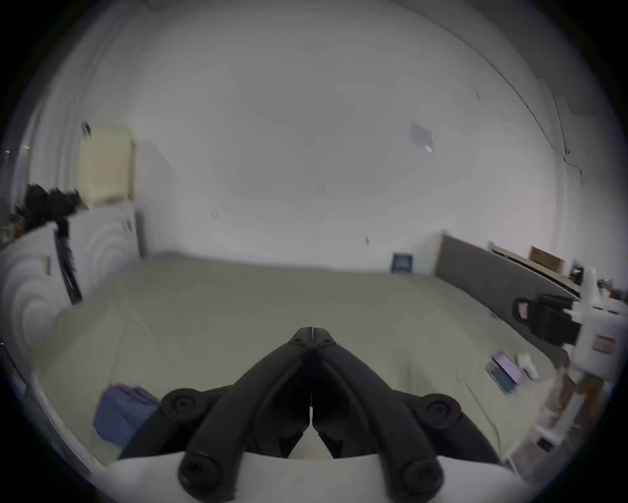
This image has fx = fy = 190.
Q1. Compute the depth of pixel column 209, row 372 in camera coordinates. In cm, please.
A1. 35.7 centimetres

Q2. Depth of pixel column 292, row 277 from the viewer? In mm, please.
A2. 1023 millimetres

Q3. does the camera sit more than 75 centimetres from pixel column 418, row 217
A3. yes

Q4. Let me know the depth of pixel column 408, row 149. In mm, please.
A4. 1038 millimetres

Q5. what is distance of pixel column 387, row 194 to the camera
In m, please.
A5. 1.115 metres

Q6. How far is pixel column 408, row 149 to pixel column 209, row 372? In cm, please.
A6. 151.7 centimetres

